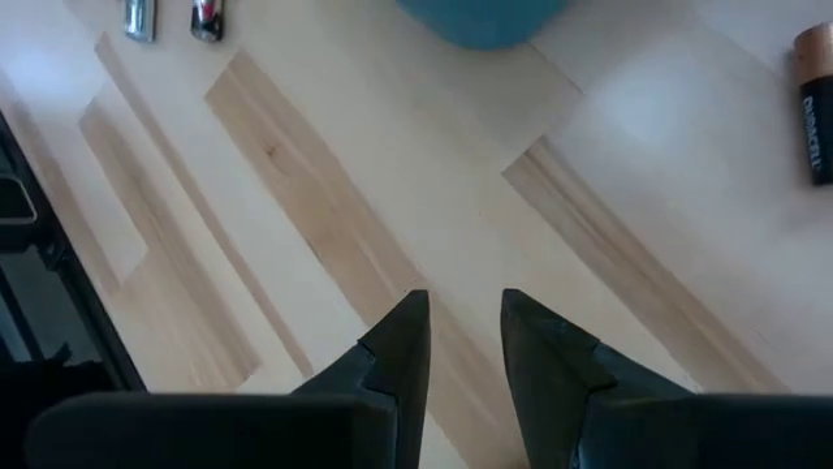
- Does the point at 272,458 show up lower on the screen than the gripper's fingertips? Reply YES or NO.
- YES.
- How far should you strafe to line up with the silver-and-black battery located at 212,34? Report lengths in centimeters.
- Estimate: 12.2 centimeters left.
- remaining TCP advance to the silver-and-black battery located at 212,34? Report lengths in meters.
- 0.155 meters forward.
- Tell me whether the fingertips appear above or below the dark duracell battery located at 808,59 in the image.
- The fingertips appear below the dark duracell battery located at 808,59 in the image.
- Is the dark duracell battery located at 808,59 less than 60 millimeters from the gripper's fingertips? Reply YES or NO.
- NO
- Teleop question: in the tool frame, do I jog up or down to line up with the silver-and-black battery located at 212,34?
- Move the gripper up.
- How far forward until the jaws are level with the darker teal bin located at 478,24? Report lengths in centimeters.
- Still 6.4 centimeters.
